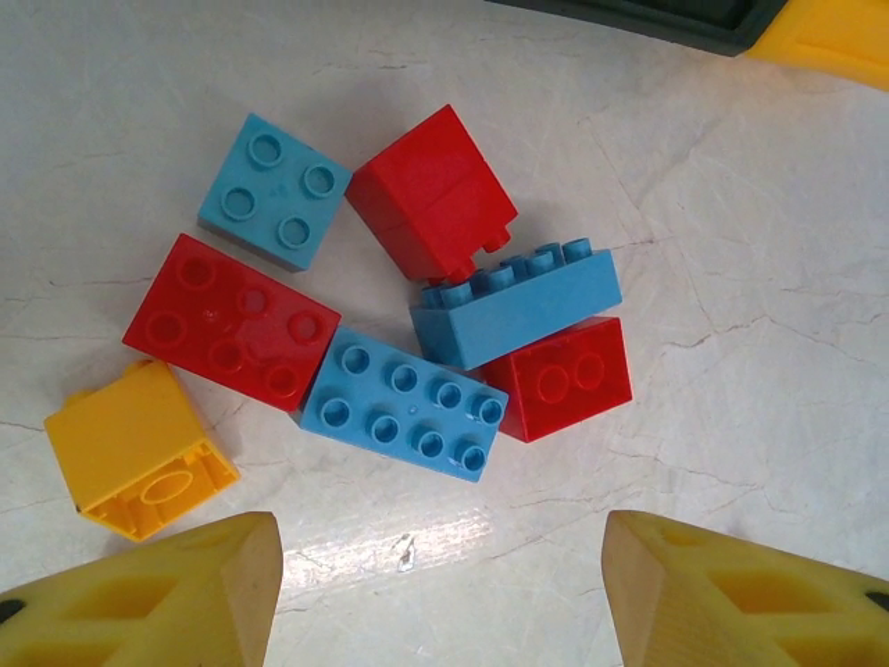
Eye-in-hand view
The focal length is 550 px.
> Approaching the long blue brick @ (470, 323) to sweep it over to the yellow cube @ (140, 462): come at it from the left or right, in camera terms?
Right
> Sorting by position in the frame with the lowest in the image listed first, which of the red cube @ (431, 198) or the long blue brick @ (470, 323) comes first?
The long blue brick
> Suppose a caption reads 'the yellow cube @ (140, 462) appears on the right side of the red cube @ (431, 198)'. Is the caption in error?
Yes
